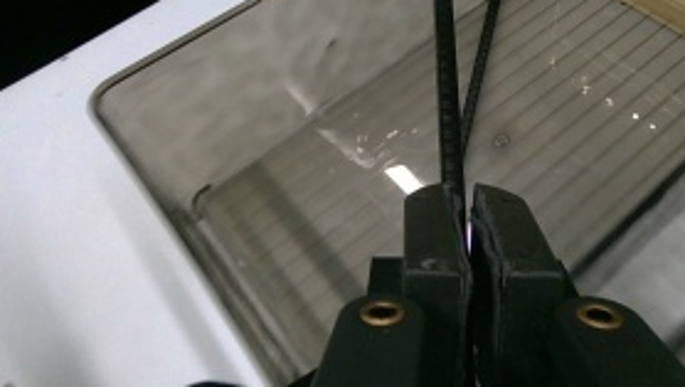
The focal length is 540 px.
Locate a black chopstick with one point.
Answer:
(444, 50)

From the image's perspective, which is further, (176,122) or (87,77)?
(87,77)

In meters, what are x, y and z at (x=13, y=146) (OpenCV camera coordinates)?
(-0.172, -0.025, 0.304)

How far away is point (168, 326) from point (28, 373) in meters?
0.059

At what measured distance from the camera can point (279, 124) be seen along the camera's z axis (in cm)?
25.9

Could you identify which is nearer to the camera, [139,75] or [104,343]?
[139,75]

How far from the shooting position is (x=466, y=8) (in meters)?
0.282

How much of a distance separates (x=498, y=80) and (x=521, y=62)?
16mm

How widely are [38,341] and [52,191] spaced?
0.077m

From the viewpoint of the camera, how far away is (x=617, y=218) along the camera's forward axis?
0.693 feet

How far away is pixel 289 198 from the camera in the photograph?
0.249 m

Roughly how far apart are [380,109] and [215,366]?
0.137m

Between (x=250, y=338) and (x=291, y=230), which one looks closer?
(x=250, y=338)

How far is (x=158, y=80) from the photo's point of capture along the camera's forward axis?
0.674 feet

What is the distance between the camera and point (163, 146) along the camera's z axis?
227 mm

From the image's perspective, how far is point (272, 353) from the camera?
8.55 inches

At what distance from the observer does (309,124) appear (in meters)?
0.268

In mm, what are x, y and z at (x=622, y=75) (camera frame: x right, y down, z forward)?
(136, -58, 245)
